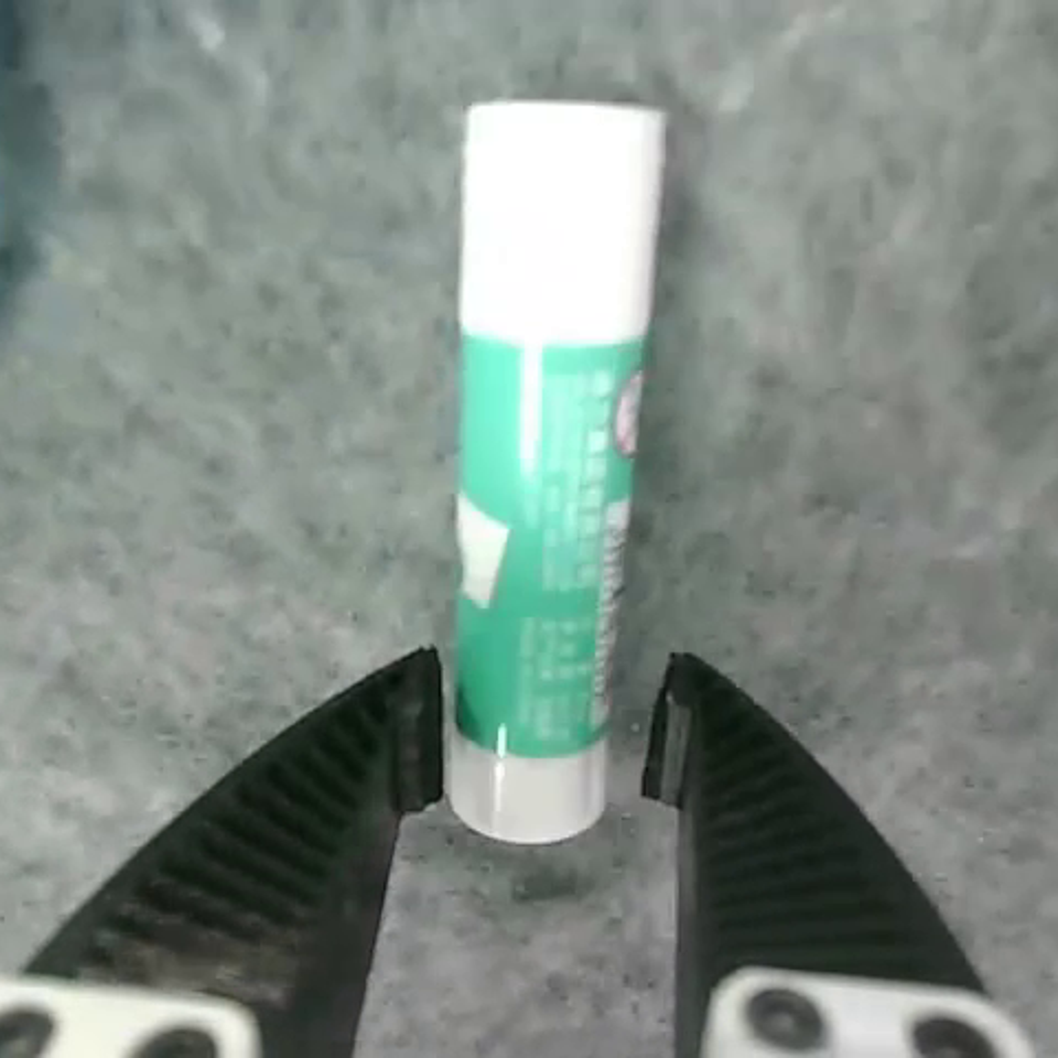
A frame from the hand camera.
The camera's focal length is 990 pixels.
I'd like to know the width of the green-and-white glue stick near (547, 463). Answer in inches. 0.7 in
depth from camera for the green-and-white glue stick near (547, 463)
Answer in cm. 10.1 cm
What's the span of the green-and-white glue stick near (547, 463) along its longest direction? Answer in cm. 8.0 cm
